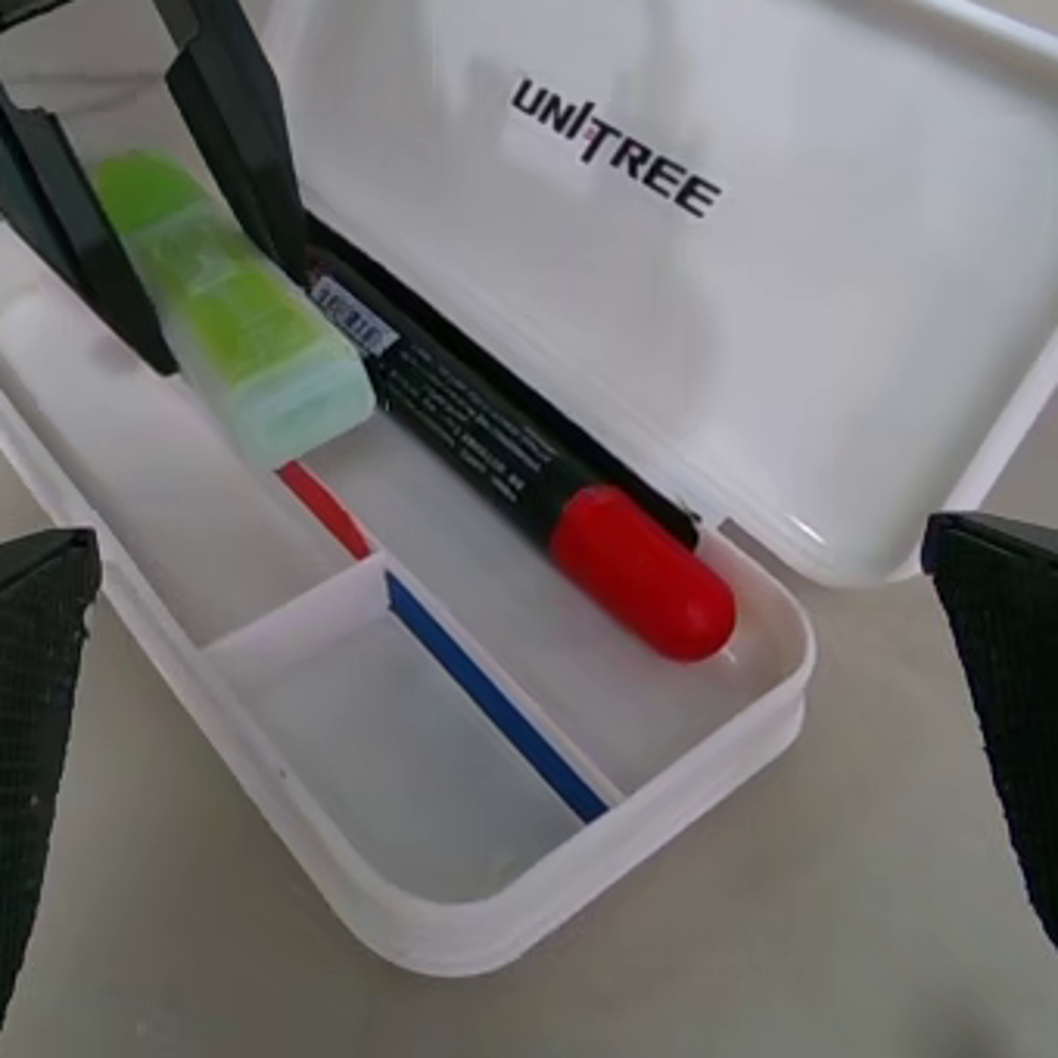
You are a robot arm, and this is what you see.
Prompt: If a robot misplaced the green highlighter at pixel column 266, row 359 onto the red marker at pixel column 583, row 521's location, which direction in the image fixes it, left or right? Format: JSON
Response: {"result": "left"}

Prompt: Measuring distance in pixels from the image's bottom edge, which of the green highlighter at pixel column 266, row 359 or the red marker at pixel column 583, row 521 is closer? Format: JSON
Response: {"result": "the red marker"}

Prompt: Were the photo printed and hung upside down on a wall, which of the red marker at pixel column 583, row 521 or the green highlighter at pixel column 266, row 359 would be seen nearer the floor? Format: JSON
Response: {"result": "the green highlighter"}

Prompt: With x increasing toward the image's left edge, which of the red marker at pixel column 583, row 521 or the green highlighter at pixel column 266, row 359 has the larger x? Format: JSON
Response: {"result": "the green highlighter"}

